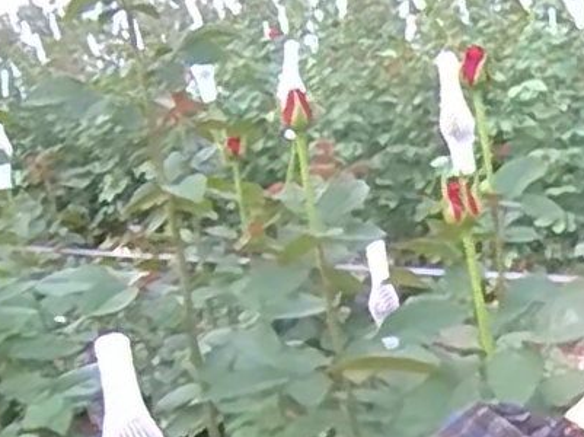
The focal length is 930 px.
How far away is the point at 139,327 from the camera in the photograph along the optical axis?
66.1 cm

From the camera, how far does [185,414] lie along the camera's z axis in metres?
0.69

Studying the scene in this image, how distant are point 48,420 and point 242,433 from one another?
276 millimetres

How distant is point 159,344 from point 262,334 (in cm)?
7.8

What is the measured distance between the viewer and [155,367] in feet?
2.25

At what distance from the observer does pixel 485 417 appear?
0.971 feet

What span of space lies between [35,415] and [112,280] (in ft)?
0.39

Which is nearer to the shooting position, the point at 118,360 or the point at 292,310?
the point at 118,360

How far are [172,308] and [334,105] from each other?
2.04 m

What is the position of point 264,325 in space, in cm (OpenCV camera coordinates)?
(-2.0, 7.5, 65.8)

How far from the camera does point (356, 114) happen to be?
2.70 m

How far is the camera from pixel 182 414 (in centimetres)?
69.0

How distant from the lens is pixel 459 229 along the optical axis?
417mm

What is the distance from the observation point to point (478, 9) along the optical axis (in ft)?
7.75

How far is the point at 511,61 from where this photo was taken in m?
2.37

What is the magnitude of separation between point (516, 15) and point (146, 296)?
1.87 meters

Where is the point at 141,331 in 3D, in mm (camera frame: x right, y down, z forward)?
(-107, 80, 663)

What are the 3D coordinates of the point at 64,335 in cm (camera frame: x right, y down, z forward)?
(-15.4, 7.9, 63.3)

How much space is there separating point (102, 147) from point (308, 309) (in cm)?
231.8
